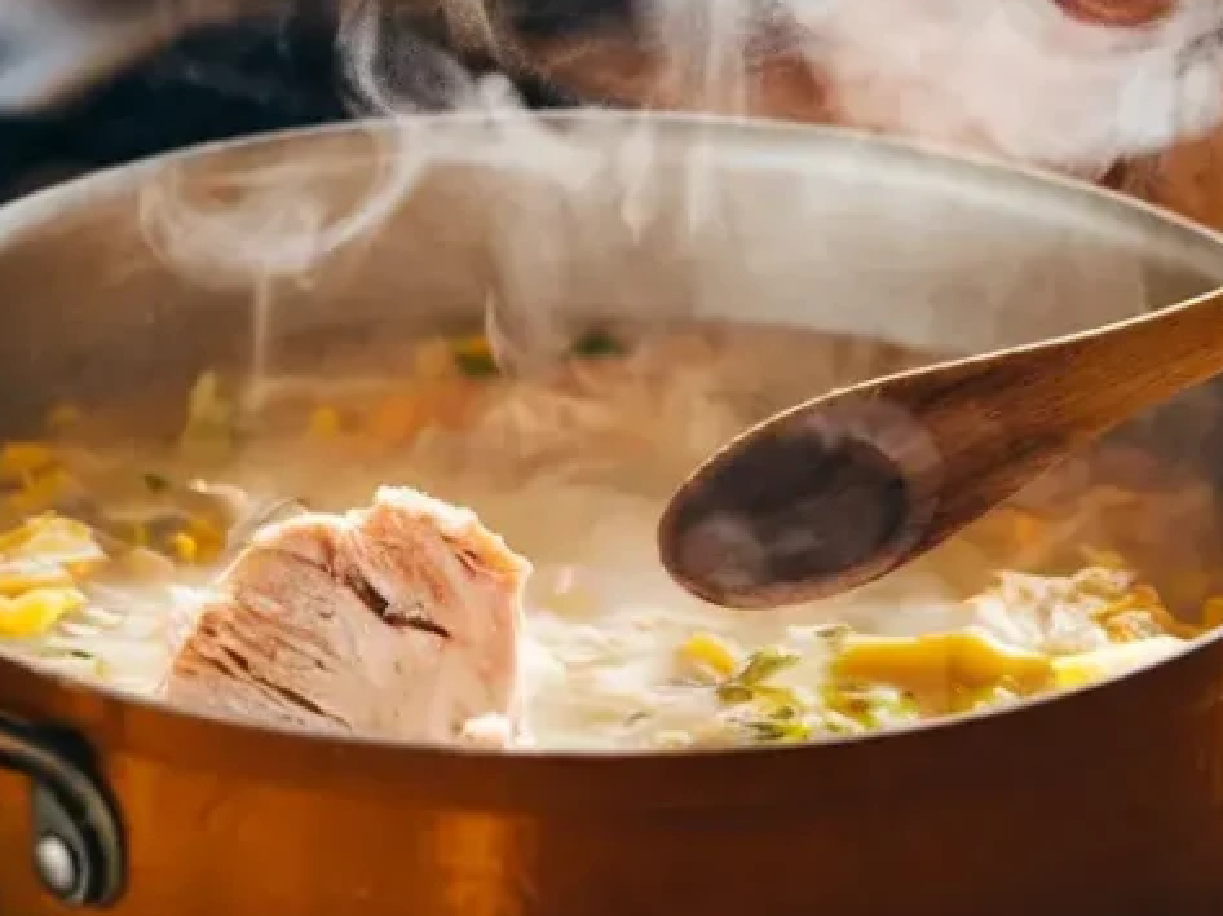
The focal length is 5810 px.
Operator: What is the distance between the camera and the chicken piece at (x=363, y=627)?
Robot: approximately 92.1 cm
Operator: i need the depth for pixel (x=1063, y=565)
Robot: approximately 106.5 cm
Operator: Camera-wise, pixel (x=386, y=901) or pixel (x=663, y=441), which is closer?
Robot: pixel (x=386, y=901)
